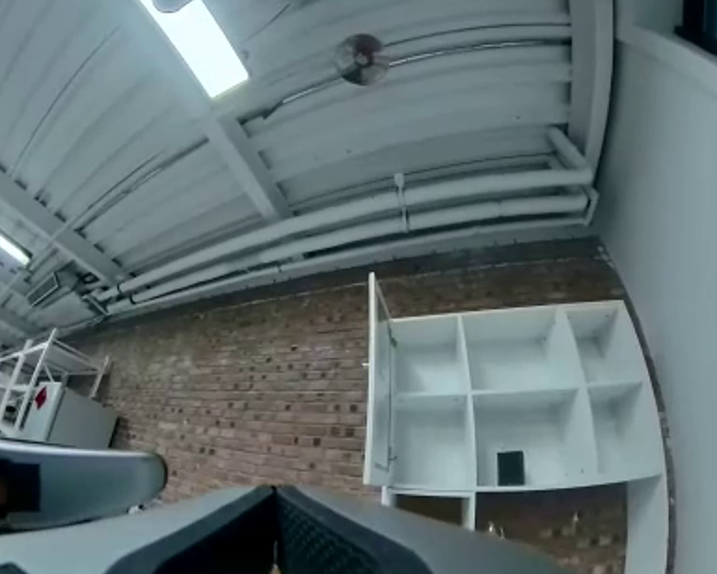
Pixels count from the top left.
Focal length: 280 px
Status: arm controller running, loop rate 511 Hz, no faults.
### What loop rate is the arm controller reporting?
The arm controller is reporting a loop rate of 511 Hz.

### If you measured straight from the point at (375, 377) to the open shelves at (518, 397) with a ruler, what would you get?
0.58 m

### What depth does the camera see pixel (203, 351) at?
1.72 m

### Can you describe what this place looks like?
It looks like an indoor space with a brick wall, a pale wall on the right and a white ribbed ceiling carrying pipes and bright lights. A white cabinet with cubby-like compartments stands against the bricks, and a white rack is off to the left. Parts of the gripper show along the bottom edge.

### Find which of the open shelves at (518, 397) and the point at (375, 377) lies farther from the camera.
the open shelves

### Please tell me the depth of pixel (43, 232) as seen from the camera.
1.51 m

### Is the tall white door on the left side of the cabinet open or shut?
It is swung open.

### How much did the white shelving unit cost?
I can't tell what it cost from a photo.

